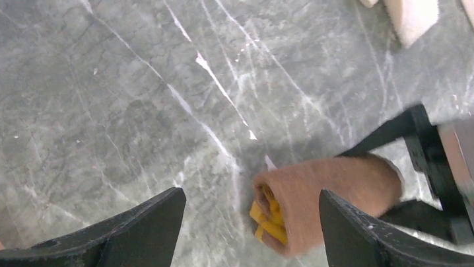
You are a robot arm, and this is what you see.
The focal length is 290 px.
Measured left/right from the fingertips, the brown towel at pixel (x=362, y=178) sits 9.6 centimeters right.
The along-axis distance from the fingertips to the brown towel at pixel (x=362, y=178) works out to 6.9 centimeters.
